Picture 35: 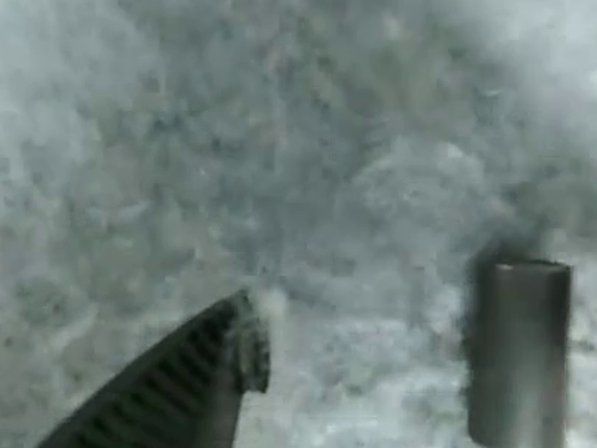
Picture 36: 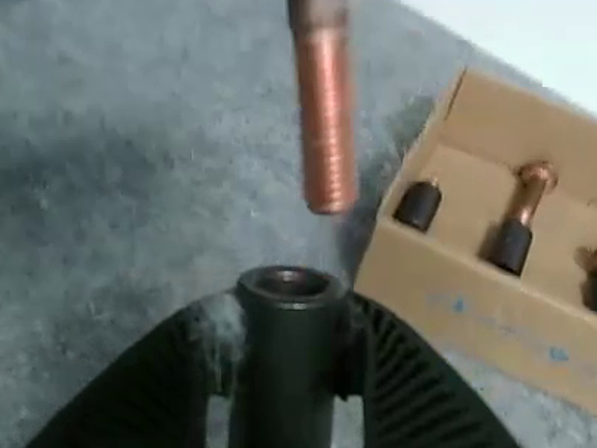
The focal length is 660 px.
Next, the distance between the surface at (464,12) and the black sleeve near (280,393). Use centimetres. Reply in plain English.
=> Roughly 45.8 cm in a straight line.
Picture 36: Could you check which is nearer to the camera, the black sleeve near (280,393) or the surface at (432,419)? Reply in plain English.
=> The surface at (432,419) is nearer the lens.
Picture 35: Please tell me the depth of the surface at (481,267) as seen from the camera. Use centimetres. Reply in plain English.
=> 14.1 cm.
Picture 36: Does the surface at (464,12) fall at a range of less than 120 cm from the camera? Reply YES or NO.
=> YES
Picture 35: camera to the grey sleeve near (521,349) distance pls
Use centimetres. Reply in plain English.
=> 13.2 cm or so.
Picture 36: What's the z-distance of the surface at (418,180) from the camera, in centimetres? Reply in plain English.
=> Close to 37.8 cm.
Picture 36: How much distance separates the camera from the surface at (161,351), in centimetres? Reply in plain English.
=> About 10.8 cm from the camera.
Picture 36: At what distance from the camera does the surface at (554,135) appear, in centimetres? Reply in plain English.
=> Estimated at 37.6 cm.
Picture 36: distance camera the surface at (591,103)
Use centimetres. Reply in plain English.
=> Its depth is about 47.5 cm.
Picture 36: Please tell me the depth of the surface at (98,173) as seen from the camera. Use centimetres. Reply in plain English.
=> Maybe 33.6 cm.
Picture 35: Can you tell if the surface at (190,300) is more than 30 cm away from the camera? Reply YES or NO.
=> NO
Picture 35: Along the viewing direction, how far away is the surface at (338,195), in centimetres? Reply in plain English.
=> Maybe 13.9 cm.
